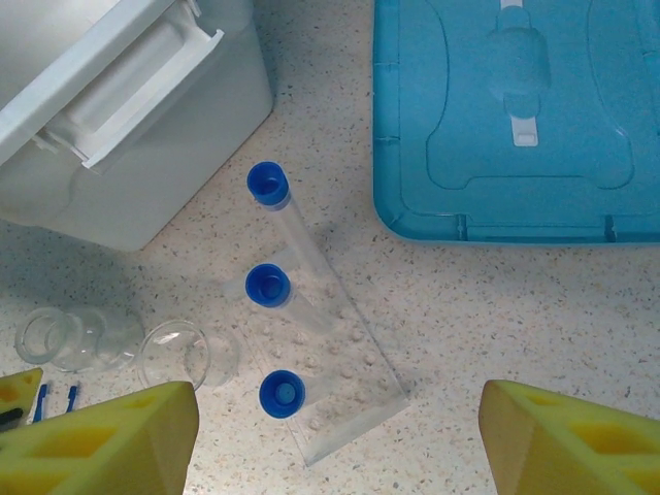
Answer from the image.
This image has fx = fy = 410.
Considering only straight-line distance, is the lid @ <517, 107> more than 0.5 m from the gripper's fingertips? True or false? False
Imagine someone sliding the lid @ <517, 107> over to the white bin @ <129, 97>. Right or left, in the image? left
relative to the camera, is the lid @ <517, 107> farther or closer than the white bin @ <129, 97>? farther
